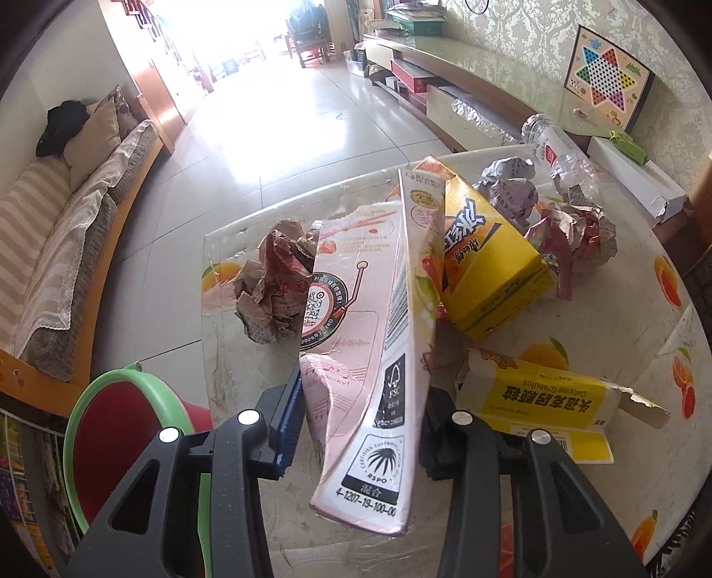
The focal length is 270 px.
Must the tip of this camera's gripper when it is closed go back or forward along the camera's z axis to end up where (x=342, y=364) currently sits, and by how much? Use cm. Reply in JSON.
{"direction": "back", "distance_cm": 3.3}

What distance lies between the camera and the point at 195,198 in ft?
3.56

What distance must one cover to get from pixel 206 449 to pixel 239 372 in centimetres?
13.1

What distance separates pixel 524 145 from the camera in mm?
276

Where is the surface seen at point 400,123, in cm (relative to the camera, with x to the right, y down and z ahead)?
(21.2, -85.5, 112.2)

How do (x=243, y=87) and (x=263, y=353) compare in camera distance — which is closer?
(x=263, y=353)

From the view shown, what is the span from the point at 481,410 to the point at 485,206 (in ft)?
0.37

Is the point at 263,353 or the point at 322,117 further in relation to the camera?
the point at 322,117

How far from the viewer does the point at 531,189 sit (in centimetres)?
17.1

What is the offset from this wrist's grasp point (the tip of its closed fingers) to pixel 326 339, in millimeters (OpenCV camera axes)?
(-12, -19, -23)

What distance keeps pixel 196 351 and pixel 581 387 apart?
0.85 meters

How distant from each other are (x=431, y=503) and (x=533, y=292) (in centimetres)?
13.9

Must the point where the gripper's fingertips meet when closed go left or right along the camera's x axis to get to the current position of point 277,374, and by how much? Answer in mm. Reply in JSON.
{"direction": "left", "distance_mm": 56}

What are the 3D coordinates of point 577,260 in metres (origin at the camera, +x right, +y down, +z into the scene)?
(0.177, -0.031, 0.165)

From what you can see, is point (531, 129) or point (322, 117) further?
point (322, 117)

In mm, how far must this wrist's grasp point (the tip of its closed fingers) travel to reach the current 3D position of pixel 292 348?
78

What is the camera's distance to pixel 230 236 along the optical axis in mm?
258

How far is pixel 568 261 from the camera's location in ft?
0.48

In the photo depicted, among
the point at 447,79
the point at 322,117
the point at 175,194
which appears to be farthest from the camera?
the point at 322,117

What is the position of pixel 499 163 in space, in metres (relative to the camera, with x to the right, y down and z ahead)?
(0.115, -0.109, 0.178)

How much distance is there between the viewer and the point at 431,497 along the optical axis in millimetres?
133

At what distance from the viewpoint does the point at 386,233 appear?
12.0 cm

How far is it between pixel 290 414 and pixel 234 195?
1.16 metres

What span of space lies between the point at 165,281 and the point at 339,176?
0.78m

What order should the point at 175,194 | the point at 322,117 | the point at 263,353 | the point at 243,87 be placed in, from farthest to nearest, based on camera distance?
the point at 243,87 → the point at 322,117 → the point at 175,194 → the point at 263,353

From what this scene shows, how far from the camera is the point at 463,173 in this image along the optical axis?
0.846 ft

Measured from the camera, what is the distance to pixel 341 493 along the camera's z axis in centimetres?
6.4
